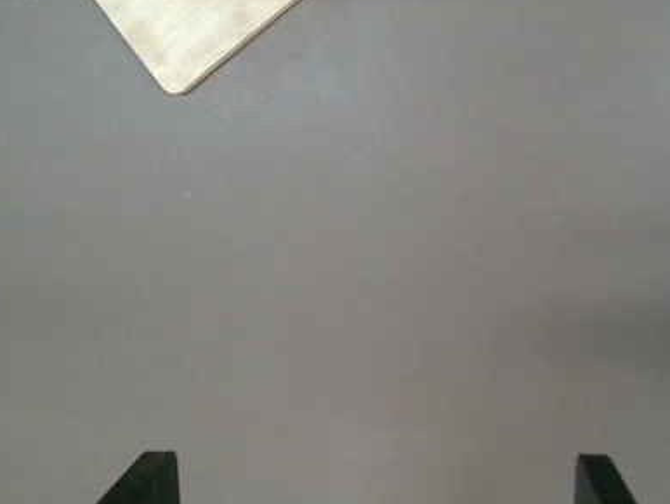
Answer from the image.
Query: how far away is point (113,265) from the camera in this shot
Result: 0.677 metres.
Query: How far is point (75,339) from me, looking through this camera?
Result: 0.697 metres.
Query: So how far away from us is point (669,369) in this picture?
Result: 0.593 metres.
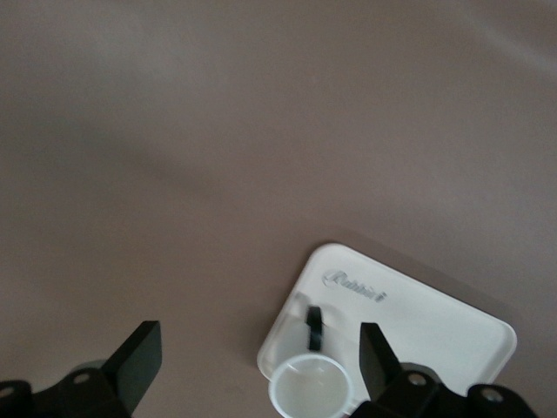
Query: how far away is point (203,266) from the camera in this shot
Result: 0.448 metres.
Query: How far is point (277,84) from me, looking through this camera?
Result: 0.399 metres.
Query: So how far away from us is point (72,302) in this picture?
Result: 0.462 metres.
